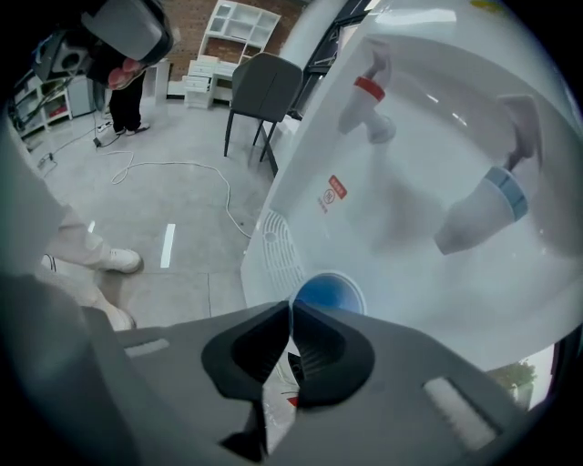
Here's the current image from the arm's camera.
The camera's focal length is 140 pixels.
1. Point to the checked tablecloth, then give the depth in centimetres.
I can't spot any checked tablecloth.
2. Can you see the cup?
Yes.
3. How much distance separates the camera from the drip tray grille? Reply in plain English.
The drip tray grille lies at roughly 22.4 centimeters from the camera.
